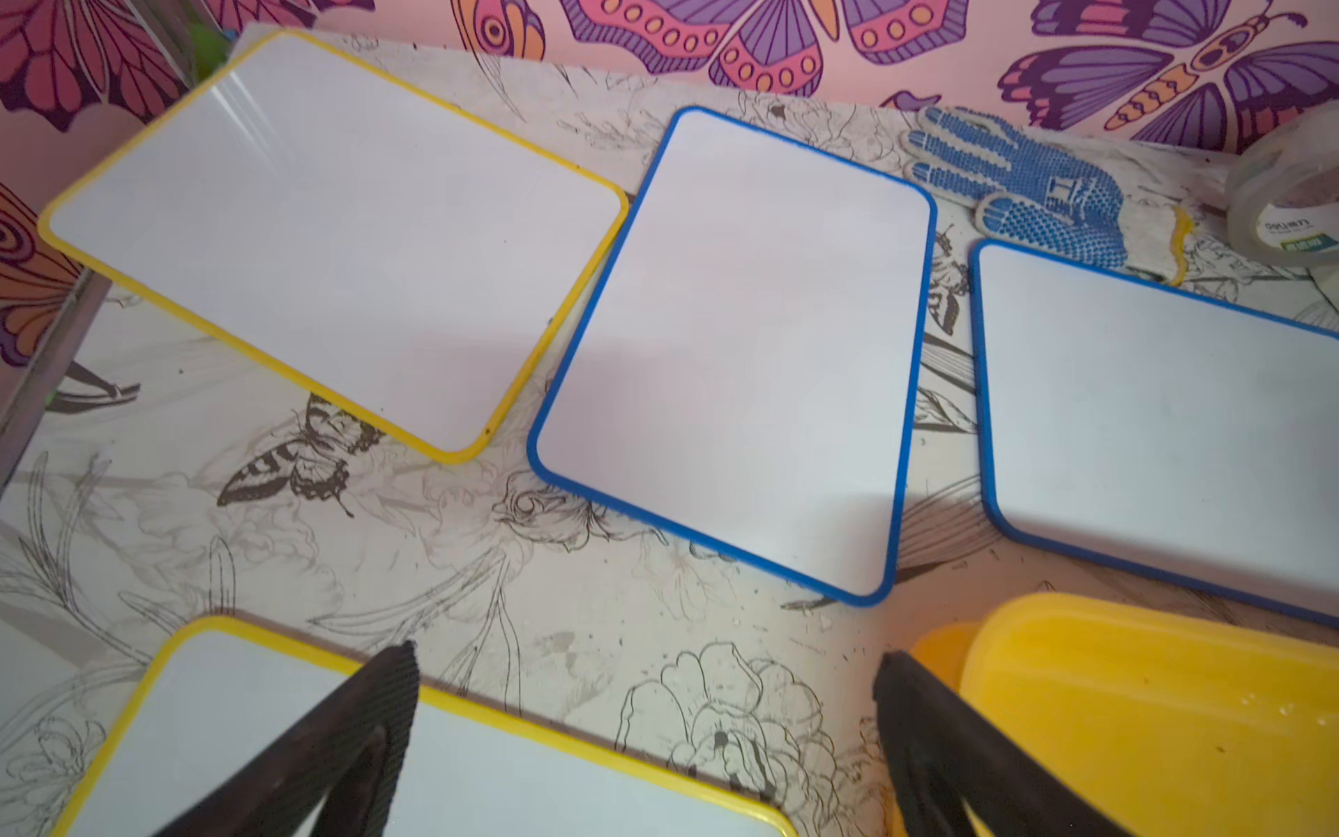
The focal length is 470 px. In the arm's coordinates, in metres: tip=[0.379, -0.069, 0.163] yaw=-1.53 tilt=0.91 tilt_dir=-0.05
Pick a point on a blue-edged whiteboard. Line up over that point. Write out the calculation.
Blue-edged whiteboard: at (727, 408)
Going straight down, the gripper lands at: (614, 658)
Error right in the picture ~ 0.064 m
Error up in the picture ~ 0.125 m
Picture right, in the arm's axes = (cos(yaw), sin(yaw)) = (cos(-1.53), sin(-1.53)) = (0.041, -0.999)
Picture up, in the arm's axes = (-sin(yaw), cos(yaw)) = (0.999, 0.041)
Move = error right * picture right + error up * picture up = 0.064 * (0.041, -0.999) + 0.125 * (0.999, 0.041) = (0.127, -0.059) m
Target = tip + move = (0.379, -0.069) + (0.127, -0.059) = (0.506, -0.128) m
Length of the move = sqrt(0.127**2 + (-0.059)**2) = 0.140 m
Lined up already (within 0.02 m)? 0.140 >= 0.02, so no
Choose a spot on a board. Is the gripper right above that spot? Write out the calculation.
Board: at (360, 234)
Going straight down, the gripper lands at: (614, 658)
Error right in the picture ~ -0.166 m
Error up in the picture ~ 0.226 m
Picture right, in the arm's axes = (cos(yaw), sin(yaw)) = (cos(-1.53), sin(-1.53)) = (0.041, -0.999)
Picture up, in the arm's axes = (-sin(yaw), cos(yaw)) = (0.999, 0.041)
Move = error right * picture right + error up * picture up = -0.166 * (0.041, -0.999) + 0.226 * (0.999, 0.041) = (0.219, 0.175) m
Target = tip + move = (0.379, -0.069) + (0.219, 0.175) = (0.598, 0.106) m
Length of the move = sqrt(0.219**2 + 0.175**2) = 0.280 m
Lined up (within 0.02 m)? 0.280 >= 0.02, so no
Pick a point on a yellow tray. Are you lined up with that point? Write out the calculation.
Yellow tray: at (1178, 716)
Going straight down, the gripper lands at: (614, 658)
Error right in the picture ~ 0.291 m
Error up in the picture ~ -0.027 m
Picture right, in the arm's axes = (cos(yaw), sin(yaw)) = (cos(-1.53), sin(-1.53)) = (0.041, -0.999)
Picture up, in the arm's axes = (-sin(yaw), cos(yaw)) = (0.999, 0.041)
Move = error right * picture right + error up * picture up = 0.291 * (0.041, -0.999) + (-0.027) * (0.999, 0.041) = (-0.015, -0.292) m
Target = tip + move = (0.379, -0.069) + (-0.015, -0.292) = (0.364, -0.361) m
Length of the move = sqrt((-0.015)**2 + (-0.292)**2) = 0.292 m
Lined up (within 0.02 m)? 0.292 >= 0.02, so no
